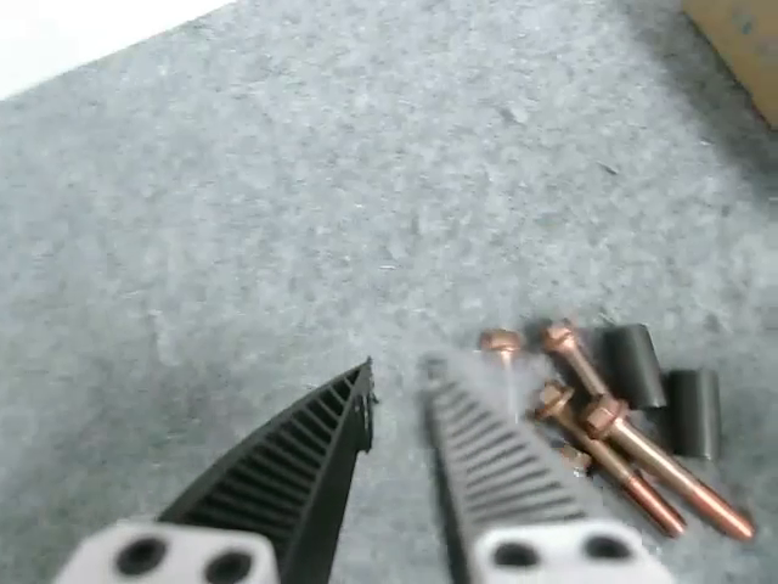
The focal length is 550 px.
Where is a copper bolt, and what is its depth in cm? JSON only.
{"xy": [603, 419], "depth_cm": 20.5}
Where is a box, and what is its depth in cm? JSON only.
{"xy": [742, 27], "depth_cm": 24.4}
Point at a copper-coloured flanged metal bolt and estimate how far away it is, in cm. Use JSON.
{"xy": [561, 341], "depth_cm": 22.9}
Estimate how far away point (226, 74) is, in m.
0.33
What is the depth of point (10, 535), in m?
0.26
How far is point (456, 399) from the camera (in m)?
0.11
